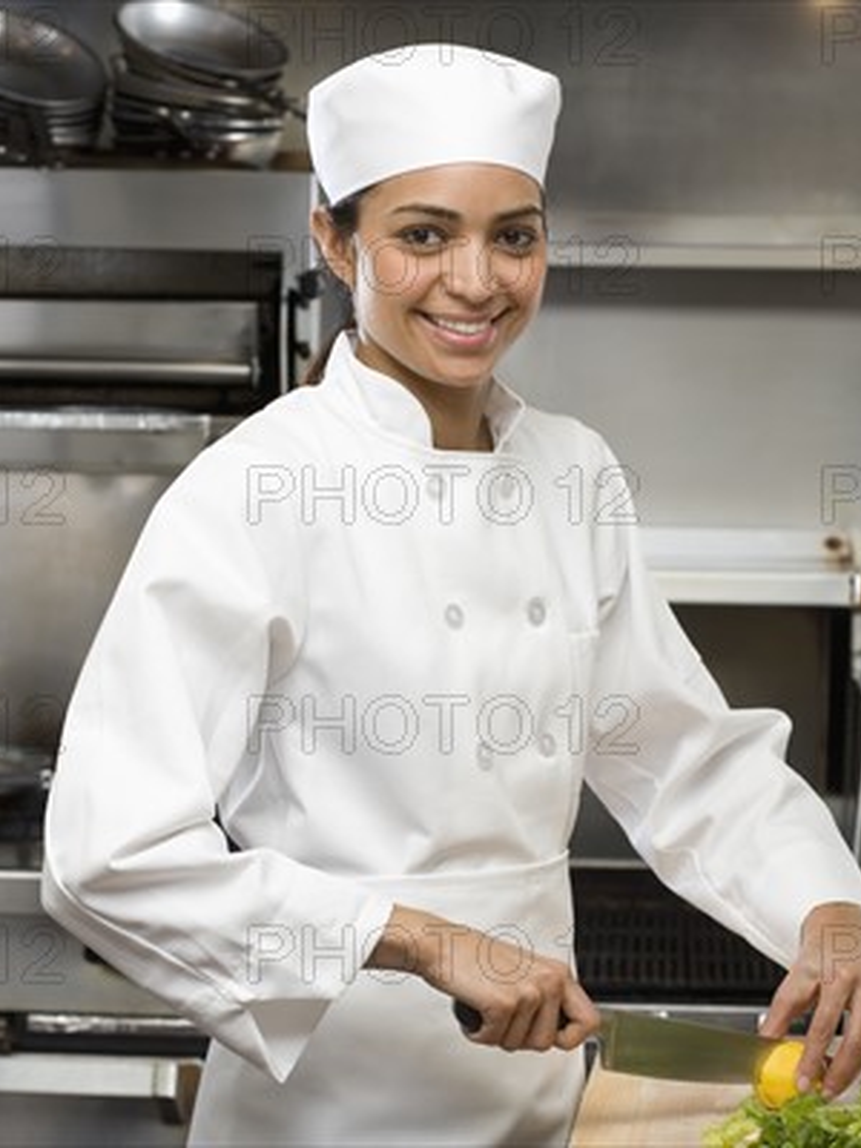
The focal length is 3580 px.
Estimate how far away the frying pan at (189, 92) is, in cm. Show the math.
Edges: (113, 64), (289, 114)
Physical span ≈ 20.2 cm
Apparent span = √((289 - 113)² + (114 - 64)²) = 183 px
Distance = focal length · physical span / apparent span = 3580 · 20.2 / 183 = 395.2 cm
